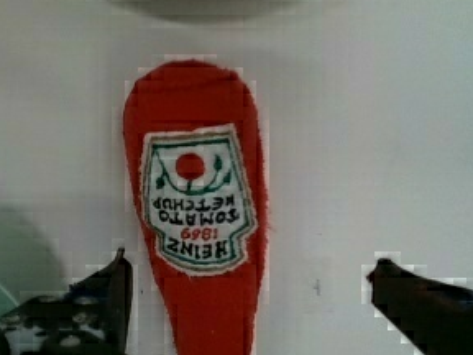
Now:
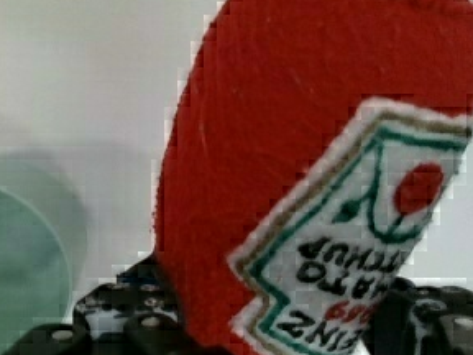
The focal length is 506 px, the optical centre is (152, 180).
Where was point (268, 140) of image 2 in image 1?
moved
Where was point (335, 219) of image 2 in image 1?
moved
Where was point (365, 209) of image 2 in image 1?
moved
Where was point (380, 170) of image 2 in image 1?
moved
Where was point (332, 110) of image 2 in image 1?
moved
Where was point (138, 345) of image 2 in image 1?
on the gripper
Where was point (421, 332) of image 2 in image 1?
on the gripper
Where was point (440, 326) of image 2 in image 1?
on the gripper
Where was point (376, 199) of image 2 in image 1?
moved
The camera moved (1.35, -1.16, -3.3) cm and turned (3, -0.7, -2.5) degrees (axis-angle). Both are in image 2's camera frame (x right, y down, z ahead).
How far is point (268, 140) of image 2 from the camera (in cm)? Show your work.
In image 1: it moved, so can't triangulate
Depth by eye ≈ 9.6 cm
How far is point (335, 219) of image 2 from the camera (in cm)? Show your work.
In image 1: it moved, so can't triangulate
Depth by eye ≈ 9.8 cm
